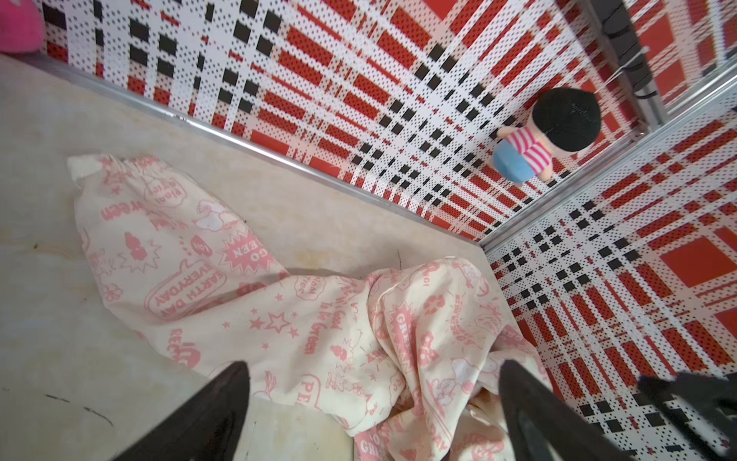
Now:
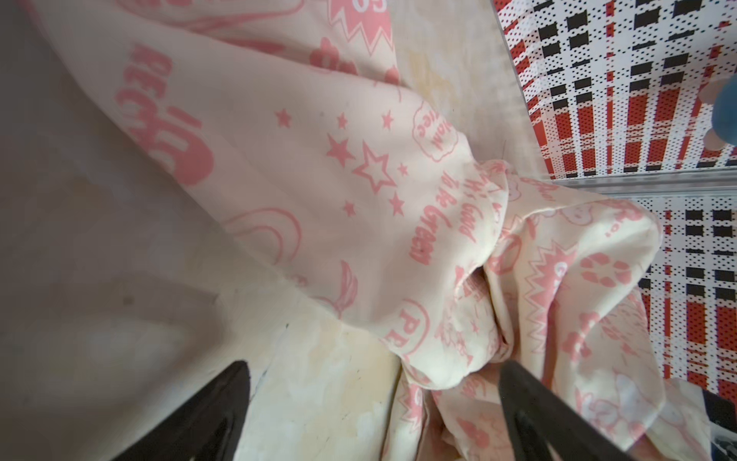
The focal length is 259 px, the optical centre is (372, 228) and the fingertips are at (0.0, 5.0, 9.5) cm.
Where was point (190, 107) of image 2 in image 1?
[189, 340]
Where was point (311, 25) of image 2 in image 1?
[232, 282]
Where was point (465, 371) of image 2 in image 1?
[367, 405]
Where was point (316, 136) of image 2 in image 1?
[243, 323]
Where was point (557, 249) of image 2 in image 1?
[395, 308]
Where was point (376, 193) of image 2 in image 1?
[279, 332]
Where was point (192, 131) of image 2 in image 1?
[191, 347]
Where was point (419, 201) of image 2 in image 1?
[308, 324]
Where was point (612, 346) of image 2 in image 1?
[457, 345]
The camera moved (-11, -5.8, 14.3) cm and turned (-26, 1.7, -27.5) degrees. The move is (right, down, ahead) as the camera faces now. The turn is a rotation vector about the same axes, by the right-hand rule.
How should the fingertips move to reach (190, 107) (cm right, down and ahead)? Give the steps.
Match in image 1: (189, 340)
Lens distortion: small, but non-square pixels can throw off triangulation
Depth ≈ 8.0 cm
Right of the camera ≈ -5.6 cm
Down from the camera ≈ -3.5 cm
From the fingertips = (right, down, depth) - fingertips = (-5.6, -3.5, 8.0) - (0.0, 5.0, 9.5) = (-5.6, -8.5, -1.5) cm
Would closing now pinch that exact spot? no
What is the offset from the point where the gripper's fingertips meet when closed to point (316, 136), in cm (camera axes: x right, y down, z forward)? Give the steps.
Match in image 1: (243, 323)
Lens distortion: small
With the camera's turn undone = (243, 323) rotated by (26, -1.7, 27.5) degrees = (233, 134)
Disparity in x = 233 - 316 = -83 px
Pixels from centre = 233 - 372 = -139 px
Depth = (focal length · move right - pixels from centre · move ahead) / disparity = (259 · (-11) - (-139) · 14.3) / (-83) = (-2849 - (-1987.7)) / (-83) = -861.3 / (-83) = 10.4 cm
Right of the camera ≈ -2.2 cm
Down from the camera ≈ -3.4 cm
From the fingertips = (right, down, depth) - fingertips = (-2.2, -3.4, 10.4) - (0.0, 5.0, 9.5) = (-2.2, -8.4, 0.9) cm
Would closing now pinch that exact spot? no
